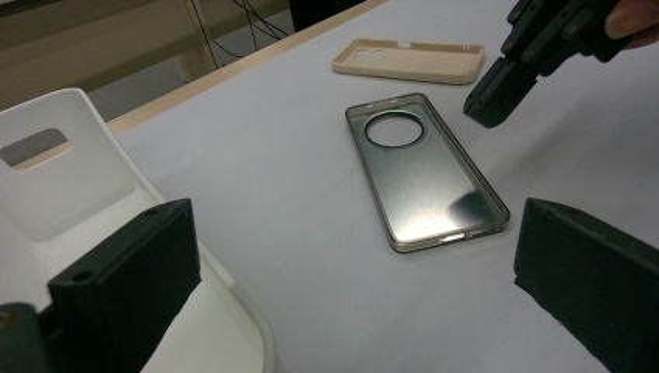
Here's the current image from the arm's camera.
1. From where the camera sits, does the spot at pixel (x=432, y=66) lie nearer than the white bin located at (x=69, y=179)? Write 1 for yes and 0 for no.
0
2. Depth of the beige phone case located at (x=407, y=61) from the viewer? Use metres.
0.406 metres
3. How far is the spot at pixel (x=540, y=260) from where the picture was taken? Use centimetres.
8.2 centimetres
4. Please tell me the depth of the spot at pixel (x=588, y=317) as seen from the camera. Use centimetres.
7.1 centimetres
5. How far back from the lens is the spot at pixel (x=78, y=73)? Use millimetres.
1343 millimetres
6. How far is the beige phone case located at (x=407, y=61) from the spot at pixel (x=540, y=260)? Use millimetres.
368 millimetres
